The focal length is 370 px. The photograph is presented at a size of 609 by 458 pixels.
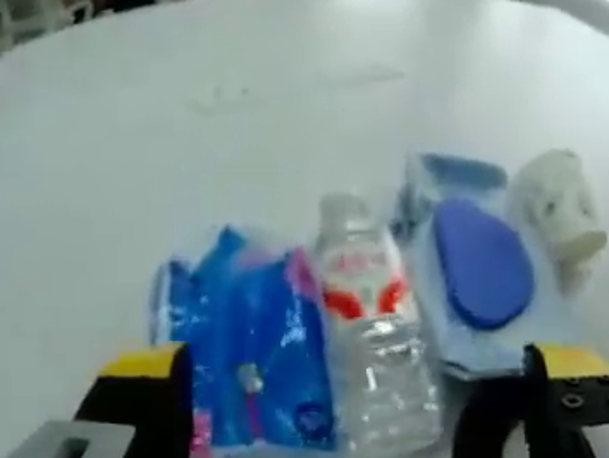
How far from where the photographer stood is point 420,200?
0.263 metres

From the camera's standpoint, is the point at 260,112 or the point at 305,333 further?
the point at 260,112

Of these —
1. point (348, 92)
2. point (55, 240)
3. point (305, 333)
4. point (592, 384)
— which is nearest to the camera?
point (592, 384)

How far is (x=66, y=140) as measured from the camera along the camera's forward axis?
0.350 m

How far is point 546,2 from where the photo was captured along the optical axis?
5.484ft

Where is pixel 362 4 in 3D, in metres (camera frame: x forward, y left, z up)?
(0.754, -0.125, 0.538)

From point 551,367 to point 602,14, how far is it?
98.04 inches

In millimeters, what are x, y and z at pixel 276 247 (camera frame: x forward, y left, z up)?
(265, 21, -13)

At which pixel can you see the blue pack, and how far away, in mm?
(245, 350), 192 mm

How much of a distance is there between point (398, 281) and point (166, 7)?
33.75 inches

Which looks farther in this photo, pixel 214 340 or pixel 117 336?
pixel 117 336

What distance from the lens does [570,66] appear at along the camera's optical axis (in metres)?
0.621

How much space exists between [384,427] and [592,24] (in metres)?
2.511

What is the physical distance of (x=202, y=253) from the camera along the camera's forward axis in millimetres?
259

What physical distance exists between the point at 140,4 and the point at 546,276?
2.625 m

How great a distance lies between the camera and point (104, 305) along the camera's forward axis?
22.5 centimetres

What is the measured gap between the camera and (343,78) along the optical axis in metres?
0.455

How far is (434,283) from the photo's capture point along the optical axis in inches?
8.52
